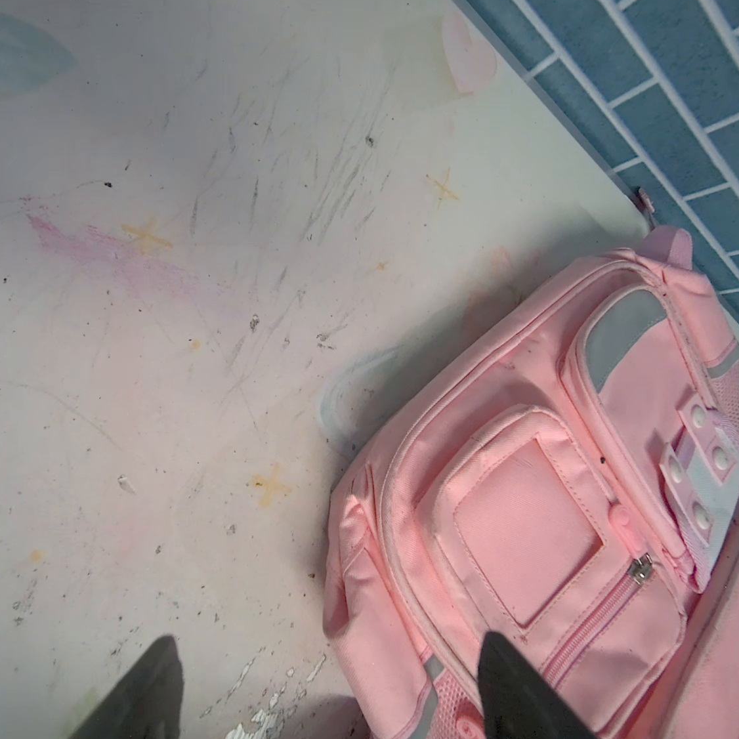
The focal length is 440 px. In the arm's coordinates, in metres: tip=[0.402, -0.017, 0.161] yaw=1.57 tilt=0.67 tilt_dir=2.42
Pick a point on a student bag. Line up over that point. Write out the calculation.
Student bag: at (564, 535)
Spot straight below the gripper: (184, 511)
Offset right in the picture ≈ 0.197 m
Offset up in the picture ≈ -0.019 m
Picture right, in the arm's axes = (cos(yaw), sin(yaw)) = (cos(1.57), sin(1.57)) = (0.001, 1.000)
Picture up, in the arm's axes = (-sin(yaw), cos(yaw)) = (-1.000, 0.001)
Move = offset right * picture right + offset up * picture up = 0.197 * (0.001, 1.000) + (-0.019) * (-1.000, 0.001) = (0.019, 0.197) m
Goal = tip + move = (0.402, -0.017) + (0.019, 0.197) = (0.421, 0.180) m
Distance to move = sqrt(0.019^2 + 0.197^2) = 0.198 m
Lined up before the move (within 0.02 m)? 0.198 >= 0.02, so no
